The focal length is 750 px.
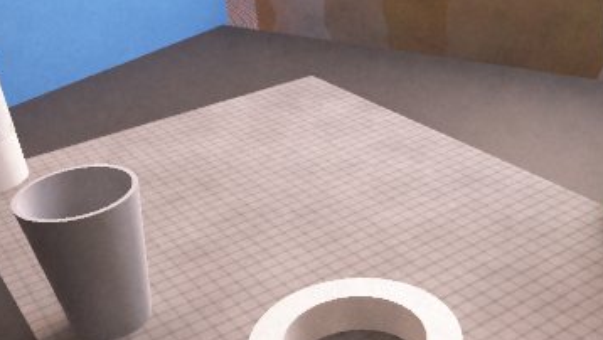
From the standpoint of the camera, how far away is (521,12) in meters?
0.869

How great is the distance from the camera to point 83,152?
0.703 metres

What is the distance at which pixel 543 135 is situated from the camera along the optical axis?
643 mm

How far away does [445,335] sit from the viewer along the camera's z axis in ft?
1.243

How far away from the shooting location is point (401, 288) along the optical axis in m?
0.421

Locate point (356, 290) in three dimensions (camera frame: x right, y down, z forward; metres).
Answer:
(0.032, 0.069, 0.424)

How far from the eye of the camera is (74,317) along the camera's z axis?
1.441 feet

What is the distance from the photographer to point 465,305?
0.439 meters

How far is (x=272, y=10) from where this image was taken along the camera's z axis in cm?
110.9

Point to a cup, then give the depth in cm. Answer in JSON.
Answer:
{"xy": [90, 246], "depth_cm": 40.9}
